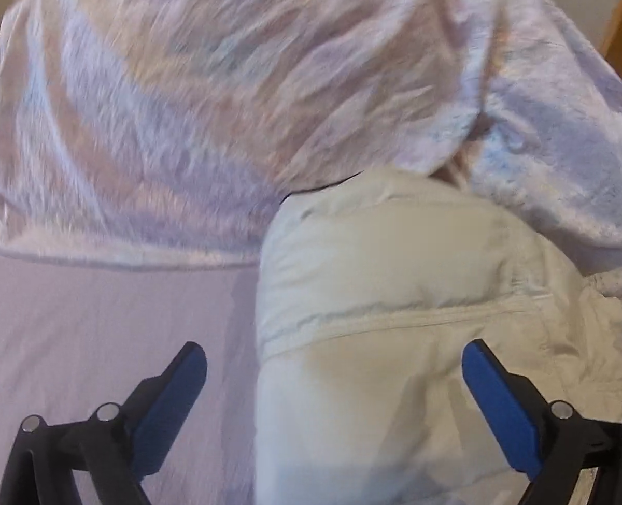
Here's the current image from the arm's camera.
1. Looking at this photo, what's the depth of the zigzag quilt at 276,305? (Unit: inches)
no zigzag quilt visible
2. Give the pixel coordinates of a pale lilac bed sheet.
78,360
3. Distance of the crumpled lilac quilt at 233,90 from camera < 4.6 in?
no
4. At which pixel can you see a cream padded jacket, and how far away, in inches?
389,334, 5.9 in
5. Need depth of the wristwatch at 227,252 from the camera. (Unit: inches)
not visible
